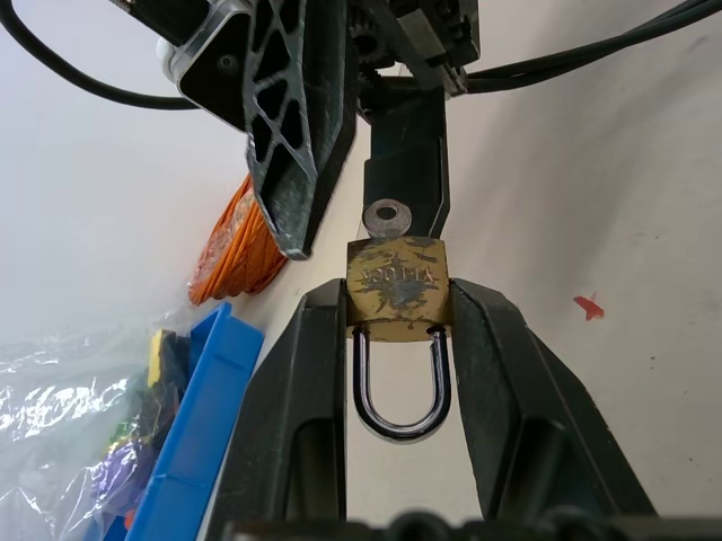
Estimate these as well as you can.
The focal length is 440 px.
Input: How wide is the brass padlock at pixel <397, 276>, for grasping purposes in cm? Format: JSON
Output: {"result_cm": 2.2}
Input: What's the z-distance of the brass padlock at pixel <397, 276> from the camera in cm? Format: JSON
Output: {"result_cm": 9.7}
